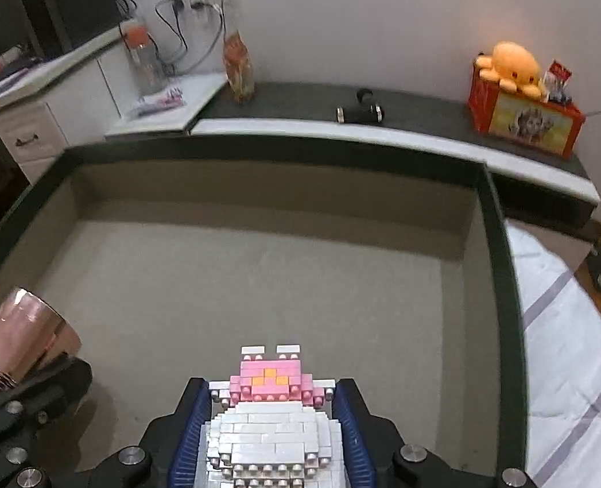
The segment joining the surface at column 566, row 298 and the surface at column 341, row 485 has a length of 184 millimetres.
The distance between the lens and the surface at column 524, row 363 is 96 millimetres.
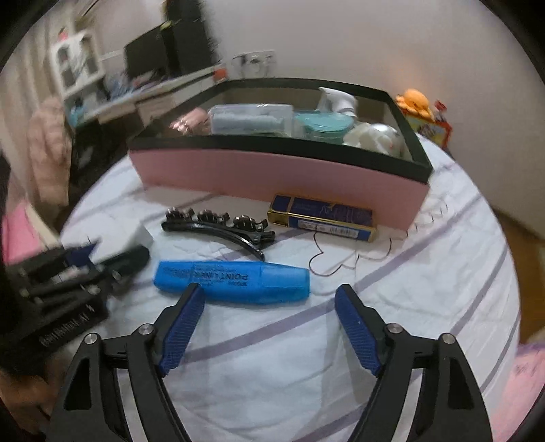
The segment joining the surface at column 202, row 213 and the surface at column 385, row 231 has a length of 143 millimetres.
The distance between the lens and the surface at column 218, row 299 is 118 millimetres.
